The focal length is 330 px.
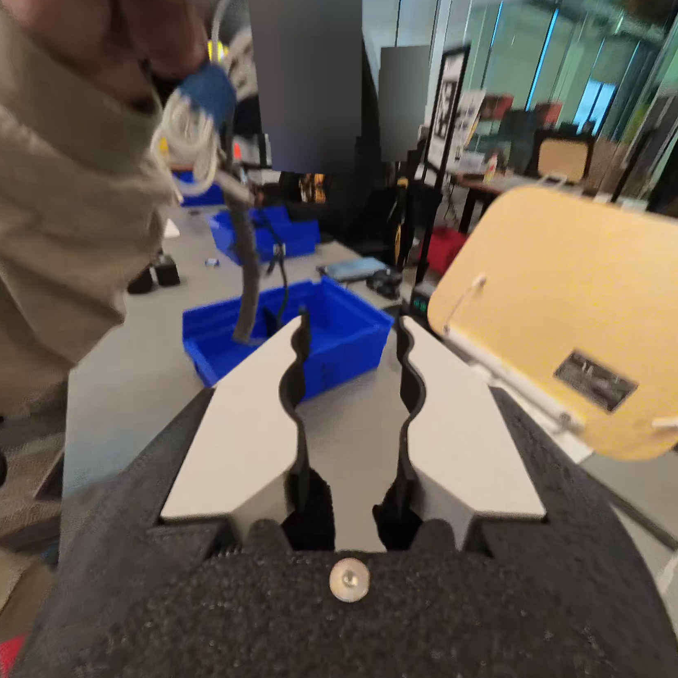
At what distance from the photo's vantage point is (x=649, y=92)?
13.981 feet

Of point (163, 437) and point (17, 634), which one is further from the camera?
point (17, 634)

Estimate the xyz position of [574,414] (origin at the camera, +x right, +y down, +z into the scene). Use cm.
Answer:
(26.6, 8.5, 35.3)

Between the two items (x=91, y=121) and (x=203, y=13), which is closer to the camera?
(x=203, y=13)

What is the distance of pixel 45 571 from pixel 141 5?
1.639 feet

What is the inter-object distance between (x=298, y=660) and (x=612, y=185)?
3.277 meters

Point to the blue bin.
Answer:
(337, 333)

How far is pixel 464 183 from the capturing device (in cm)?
252.5

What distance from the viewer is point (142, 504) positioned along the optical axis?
0.065m

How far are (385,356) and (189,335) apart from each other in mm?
354

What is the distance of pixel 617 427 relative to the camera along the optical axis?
1.065ft

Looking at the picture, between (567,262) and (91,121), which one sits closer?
(91,121)

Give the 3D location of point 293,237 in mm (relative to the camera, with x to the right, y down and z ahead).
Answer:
(-137, -311, 1053)

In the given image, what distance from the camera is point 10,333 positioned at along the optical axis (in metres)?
0.316

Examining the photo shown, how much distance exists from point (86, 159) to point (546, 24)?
7.446 m

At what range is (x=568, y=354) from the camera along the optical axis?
0.373 metres

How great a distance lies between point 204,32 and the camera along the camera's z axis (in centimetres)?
23.0

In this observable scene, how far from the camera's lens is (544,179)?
2.429m
